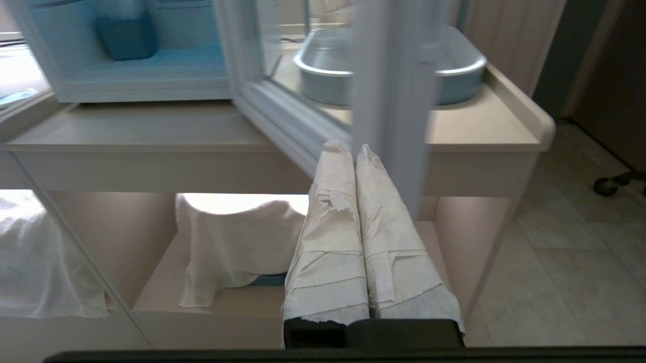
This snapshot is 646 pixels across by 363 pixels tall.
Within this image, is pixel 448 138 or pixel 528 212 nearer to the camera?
pixel 448 138

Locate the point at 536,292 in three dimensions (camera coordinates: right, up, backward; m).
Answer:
(0.809, -0.417, -1.238)

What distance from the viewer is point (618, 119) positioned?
1.844m

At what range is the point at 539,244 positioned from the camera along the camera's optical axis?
4.571ft

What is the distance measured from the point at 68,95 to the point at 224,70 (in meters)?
0.281

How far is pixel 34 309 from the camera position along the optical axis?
829 mm

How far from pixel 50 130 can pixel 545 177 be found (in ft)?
6.510

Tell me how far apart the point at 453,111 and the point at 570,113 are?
2.199 metres

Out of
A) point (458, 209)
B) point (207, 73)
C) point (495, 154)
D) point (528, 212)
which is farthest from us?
point (528, 212)

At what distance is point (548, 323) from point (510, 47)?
0.956 m

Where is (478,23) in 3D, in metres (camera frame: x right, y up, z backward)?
(0.453, 0.466, -0.952)

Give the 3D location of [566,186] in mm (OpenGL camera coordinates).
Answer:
(1230, -17, -1651)

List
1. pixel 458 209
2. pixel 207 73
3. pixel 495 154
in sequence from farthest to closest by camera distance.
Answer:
1. pixel 458 209
2. pixel 207 73
3. pixel 495 154

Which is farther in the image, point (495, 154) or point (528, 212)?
point (528, 212)

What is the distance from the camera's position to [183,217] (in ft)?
2.667

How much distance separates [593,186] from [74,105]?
2109mm

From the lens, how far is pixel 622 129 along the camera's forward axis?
71.49 inches

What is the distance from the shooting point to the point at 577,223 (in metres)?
1.472

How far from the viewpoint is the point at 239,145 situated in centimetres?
48.3

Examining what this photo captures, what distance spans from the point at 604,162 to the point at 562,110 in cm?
50.7

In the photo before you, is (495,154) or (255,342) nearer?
(495,154)

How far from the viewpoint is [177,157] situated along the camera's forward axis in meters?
0.504

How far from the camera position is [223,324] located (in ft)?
2.682
